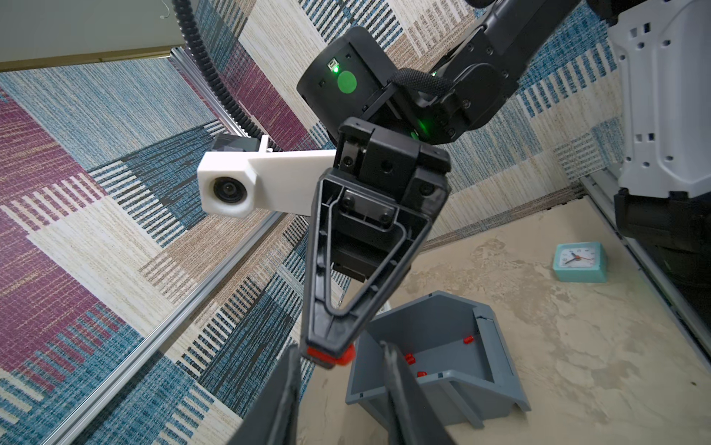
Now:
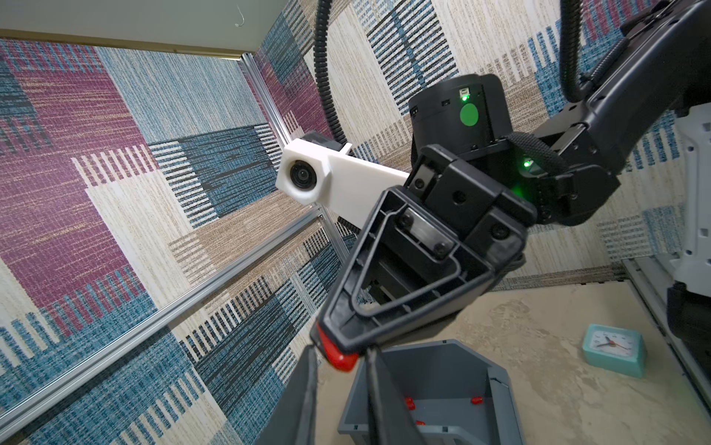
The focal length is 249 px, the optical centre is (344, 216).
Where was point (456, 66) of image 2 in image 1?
[395, 18]
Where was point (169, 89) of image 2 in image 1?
[95, 106]
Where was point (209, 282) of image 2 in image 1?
[192, 297]
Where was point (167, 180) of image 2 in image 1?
[119, 205]
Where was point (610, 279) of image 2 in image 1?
[571, 198]
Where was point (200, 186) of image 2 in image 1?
[159, 202]
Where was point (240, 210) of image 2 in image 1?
[209, 216]
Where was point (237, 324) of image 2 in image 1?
[232, 329]
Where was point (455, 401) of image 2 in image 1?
[450, 345]
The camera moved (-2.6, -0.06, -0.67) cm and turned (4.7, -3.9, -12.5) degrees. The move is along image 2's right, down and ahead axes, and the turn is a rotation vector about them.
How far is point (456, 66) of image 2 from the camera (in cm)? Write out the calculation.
Match in image 1: (395, 18)
Lens distortion: small, but non-square pixels can throw off triangulation
Estimated depth ≈ 57.1 cm
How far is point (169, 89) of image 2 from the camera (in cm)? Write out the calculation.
Match in image 1: (95, 106)
Lens distortion: small, but non-square pixels can throw off triangulation
Estimated depth ≈ 64.4 cm
